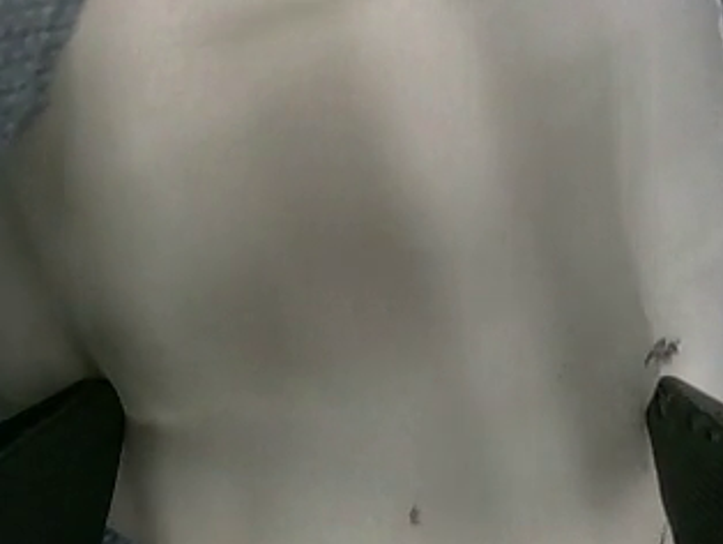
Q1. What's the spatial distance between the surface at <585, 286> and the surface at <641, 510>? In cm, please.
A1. 4.6

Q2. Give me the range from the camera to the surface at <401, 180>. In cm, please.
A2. 14.4

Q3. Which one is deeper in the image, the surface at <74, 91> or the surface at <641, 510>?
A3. surface at <641, 510>

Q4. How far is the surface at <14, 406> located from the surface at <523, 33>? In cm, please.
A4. 10.0

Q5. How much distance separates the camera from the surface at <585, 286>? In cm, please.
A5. 15.8

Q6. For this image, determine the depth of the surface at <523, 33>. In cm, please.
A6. 14.5

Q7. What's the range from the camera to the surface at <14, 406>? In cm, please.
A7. 14.0

